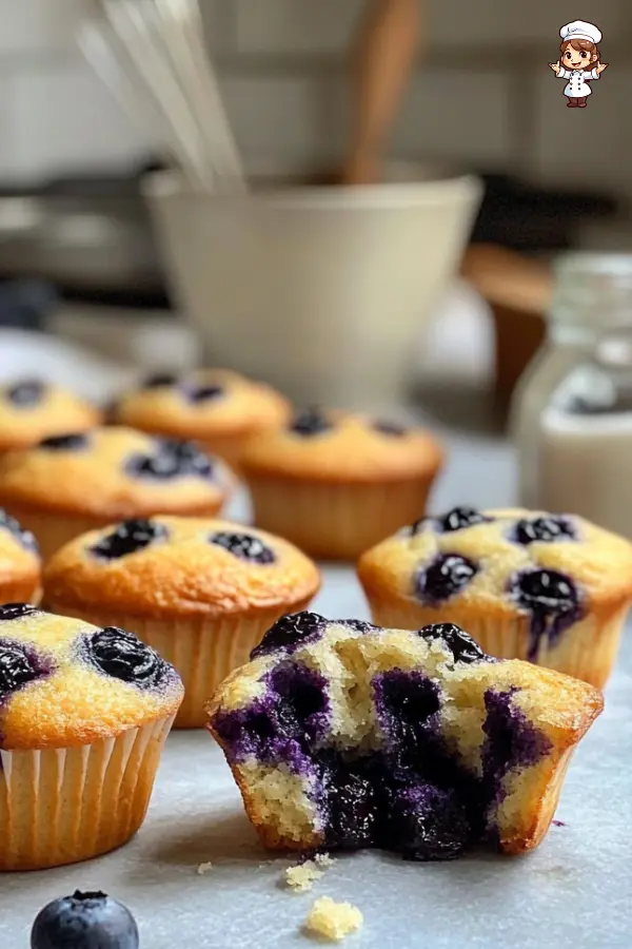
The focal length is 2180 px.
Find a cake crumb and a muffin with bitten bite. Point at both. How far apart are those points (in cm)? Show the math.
Cake crumb: pixel (333, 918), depth ≈ 38.6 cm
Muffin with bitten bite: pixel (397, 739), depth ≈ 41.5 cm
Offset across the image ≈ 3.1 cm
Depth offset = 41.5 - 38.6 = 2.9 cm
Distance = √(offset across the image² + depth offset²) = √(3.1² + 2.9²) = 4.2 cm
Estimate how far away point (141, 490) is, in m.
0.544
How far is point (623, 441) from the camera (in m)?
0.533
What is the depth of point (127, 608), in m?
0.464
